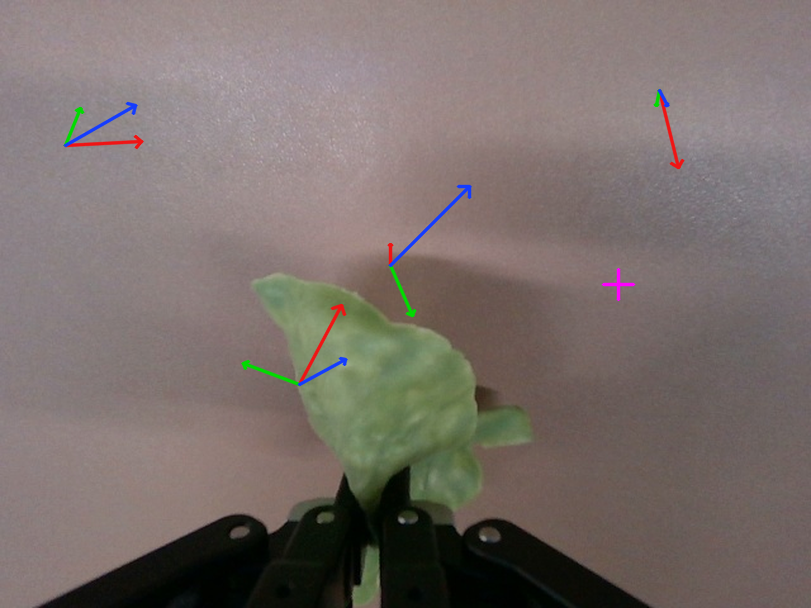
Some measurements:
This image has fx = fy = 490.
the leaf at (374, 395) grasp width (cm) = 4
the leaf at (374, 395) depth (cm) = 13
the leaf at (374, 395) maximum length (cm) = 6
